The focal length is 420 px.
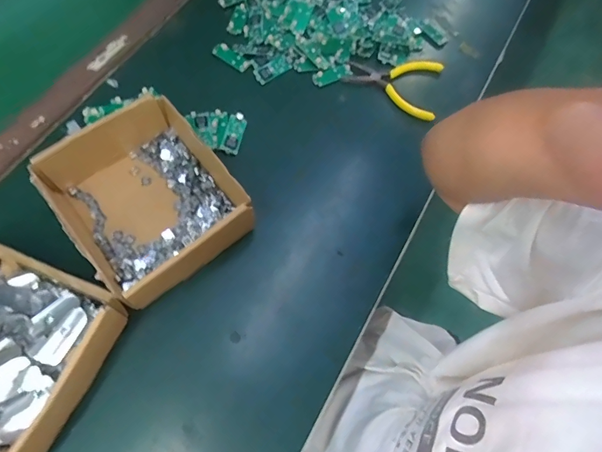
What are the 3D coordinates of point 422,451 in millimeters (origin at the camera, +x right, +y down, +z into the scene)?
(95, 175, 320)

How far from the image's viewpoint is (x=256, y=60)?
1.693ft

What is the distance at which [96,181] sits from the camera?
43.8 centimetres

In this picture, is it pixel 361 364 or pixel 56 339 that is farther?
pixel 361 364

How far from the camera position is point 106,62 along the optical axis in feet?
1.67

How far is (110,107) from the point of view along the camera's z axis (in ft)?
1.56

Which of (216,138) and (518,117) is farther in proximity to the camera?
(216,138)

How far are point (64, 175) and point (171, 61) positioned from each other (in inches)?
7.76

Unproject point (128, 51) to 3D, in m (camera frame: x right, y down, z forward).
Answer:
(-0.212, -0.214, 0.521)

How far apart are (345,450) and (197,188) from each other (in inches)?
12.10

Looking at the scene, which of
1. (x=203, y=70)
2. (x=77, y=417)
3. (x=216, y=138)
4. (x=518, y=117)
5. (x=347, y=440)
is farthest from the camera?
(x=203, y=70)

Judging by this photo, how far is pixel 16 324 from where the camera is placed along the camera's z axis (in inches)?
14.46

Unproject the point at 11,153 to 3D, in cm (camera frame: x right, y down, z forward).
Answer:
(-30.9, -7.7, 45.2)

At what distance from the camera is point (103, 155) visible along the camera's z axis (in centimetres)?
43.7

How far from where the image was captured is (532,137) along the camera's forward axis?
0.22 m

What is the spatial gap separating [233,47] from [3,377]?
422 mm

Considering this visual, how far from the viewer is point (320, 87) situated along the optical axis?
50.7cm

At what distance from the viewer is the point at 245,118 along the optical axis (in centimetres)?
48.3

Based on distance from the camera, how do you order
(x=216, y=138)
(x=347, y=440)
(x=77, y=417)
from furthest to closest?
1. (x=216, y=138)
2. (x=347, y=440)
3. (x=77, y=417)

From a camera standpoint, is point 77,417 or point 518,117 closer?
point 518,117

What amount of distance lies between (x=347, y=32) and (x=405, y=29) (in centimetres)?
7.4

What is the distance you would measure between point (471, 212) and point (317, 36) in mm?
327

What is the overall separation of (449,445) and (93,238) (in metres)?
0.36
